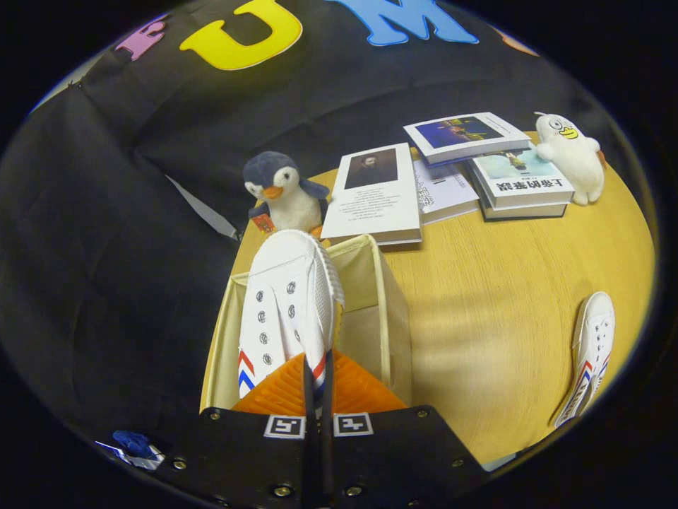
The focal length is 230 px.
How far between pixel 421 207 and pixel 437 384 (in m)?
0.326

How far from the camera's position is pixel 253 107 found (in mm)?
532

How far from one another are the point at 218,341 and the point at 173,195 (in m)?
0.844

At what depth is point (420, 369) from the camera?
274mm

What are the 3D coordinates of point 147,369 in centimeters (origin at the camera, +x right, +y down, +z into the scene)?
(-66.9, 46.6, 50.8)

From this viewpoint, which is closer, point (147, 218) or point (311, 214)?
point (311, 214)

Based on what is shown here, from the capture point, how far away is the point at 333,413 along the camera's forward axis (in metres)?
0.073

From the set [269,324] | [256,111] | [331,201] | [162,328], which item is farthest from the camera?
[162,328]

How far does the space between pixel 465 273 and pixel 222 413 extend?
35.3 centimetres

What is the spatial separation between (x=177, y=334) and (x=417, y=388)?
843 mm

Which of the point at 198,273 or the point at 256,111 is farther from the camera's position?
the point at 198,273

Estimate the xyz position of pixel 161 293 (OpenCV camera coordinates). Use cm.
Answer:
(-64.6, 15.7, 65.7)

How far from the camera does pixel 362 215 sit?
383 millimetres

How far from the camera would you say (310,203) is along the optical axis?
1.493 feet

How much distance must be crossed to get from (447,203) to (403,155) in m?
0.164

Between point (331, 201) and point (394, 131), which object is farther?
point (394, 131)

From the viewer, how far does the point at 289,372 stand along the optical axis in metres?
0.106

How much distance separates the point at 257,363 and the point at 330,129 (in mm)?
707

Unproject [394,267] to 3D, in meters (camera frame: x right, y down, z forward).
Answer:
(0.094, 0.025, 0.383)

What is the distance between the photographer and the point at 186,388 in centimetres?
60.9

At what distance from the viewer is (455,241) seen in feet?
1.161

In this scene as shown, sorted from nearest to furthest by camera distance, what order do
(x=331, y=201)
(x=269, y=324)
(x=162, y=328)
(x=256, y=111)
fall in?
(x=269, y=324)
(x=331, y=201)
(x=256, y=111)
(x=162, y=328)

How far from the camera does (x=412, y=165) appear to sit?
419mm
